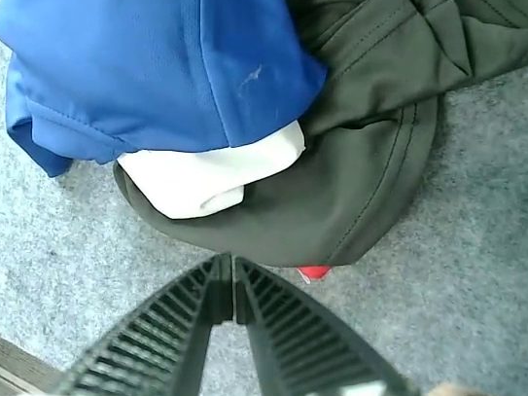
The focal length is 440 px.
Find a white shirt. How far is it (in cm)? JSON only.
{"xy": [201, 178], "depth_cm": 21.5}
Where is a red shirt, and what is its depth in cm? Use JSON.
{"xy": [313, 274], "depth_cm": 23.0}
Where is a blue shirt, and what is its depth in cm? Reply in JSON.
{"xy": [151, 44], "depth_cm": 17.3}
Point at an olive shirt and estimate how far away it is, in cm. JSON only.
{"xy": [375, 122], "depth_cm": 22.3}
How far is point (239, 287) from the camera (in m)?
0.12
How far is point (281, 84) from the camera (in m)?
0.19
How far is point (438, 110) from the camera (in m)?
0.22
